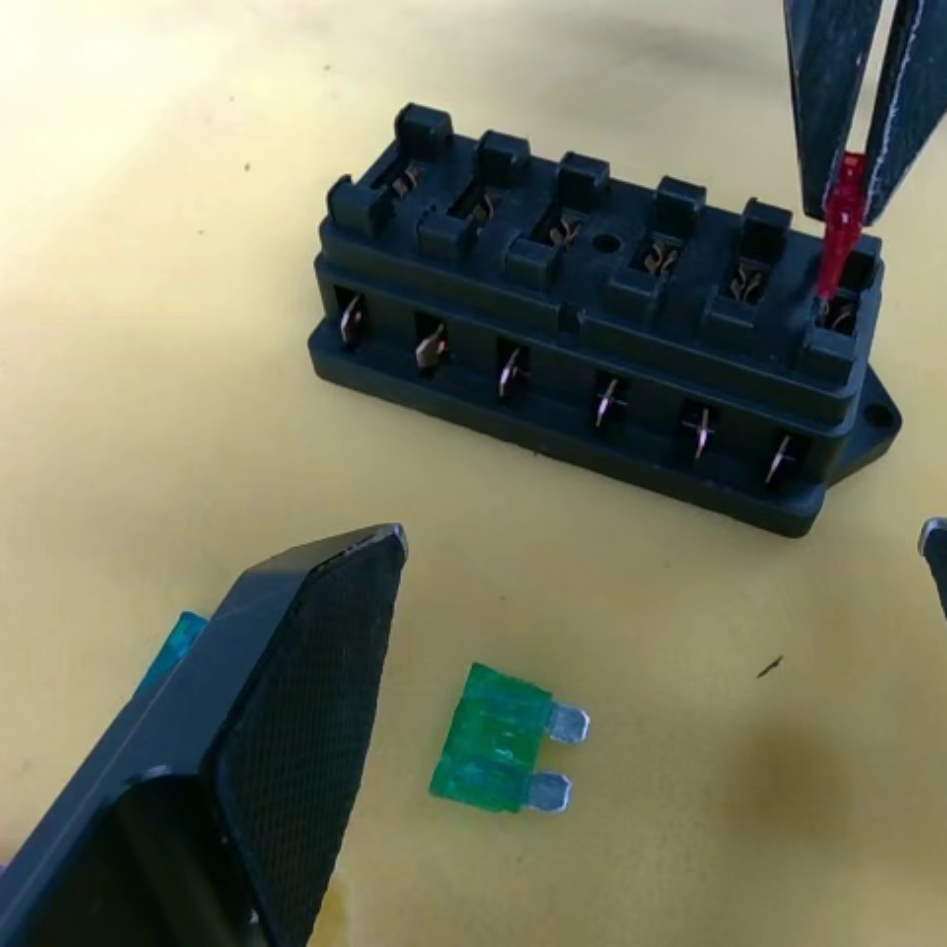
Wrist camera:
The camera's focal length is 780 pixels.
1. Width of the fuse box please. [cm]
5.3
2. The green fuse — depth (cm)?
10.8
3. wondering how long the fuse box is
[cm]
10.6
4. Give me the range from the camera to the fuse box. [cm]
12.9
